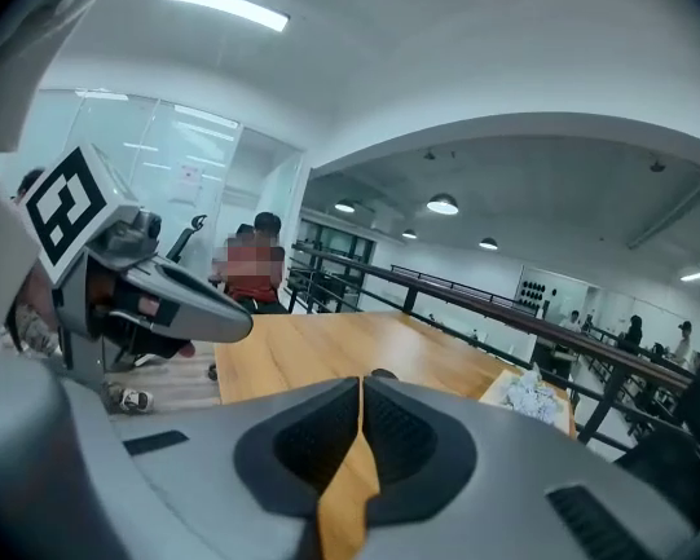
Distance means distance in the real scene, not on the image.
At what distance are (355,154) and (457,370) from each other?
2249 millimetres

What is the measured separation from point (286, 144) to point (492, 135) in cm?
250.8

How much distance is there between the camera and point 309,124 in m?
2.402

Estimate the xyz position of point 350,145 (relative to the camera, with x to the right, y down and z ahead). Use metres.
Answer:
(-0.012, -1.570, 2.022)

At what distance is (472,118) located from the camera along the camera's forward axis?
0.954m

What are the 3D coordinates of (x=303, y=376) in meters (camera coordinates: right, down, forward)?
(-0.114, 0.235, 0.441)

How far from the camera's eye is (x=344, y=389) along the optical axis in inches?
3.55

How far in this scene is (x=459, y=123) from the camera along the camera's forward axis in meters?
1.048

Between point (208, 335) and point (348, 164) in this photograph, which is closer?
point (208, 335)

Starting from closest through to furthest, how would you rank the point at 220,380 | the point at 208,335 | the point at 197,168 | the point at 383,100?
1. the point at 208,335
2. the point at 220,380
3. the point at 383,100
4. the point at 197,168

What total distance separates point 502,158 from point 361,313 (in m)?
3.416

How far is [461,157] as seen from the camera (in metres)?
2.749

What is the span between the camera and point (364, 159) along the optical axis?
2038 mm

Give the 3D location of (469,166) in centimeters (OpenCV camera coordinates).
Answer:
(211.6, -205.7, 287.7)

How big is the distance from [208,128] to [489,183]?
4.667 metres

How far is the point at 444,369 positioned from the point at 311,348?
0.455 metres

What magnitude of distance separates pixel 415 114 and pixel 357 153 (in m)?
0.772

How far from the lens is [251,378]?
0.387 meters

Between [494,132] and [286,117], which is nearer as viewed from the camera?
[494,132]

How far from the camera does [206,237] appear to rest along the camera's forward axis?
2.192 m

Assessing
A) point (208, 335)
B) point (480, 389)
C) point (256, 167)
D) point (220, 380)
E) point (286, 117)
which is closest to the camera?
point (208, 335)

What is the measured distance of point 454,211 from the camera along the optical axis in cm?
283.1

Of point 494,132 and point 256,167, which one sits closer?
point 494,132
